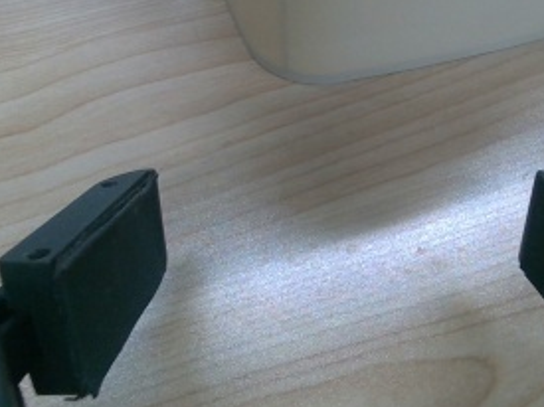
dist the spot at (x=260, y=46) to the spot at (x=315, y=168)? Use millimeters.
~47 mm
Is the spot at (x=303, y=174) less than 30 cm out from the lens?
yes
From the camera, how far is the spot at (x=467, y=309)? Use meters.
~0.110 m
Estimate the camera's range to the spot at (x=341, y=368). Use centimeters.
~10.5 cm
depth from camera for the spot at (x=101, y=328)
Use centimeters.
~7.6 cm
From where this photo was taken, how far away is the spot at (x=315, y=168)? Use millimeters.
~132 mm
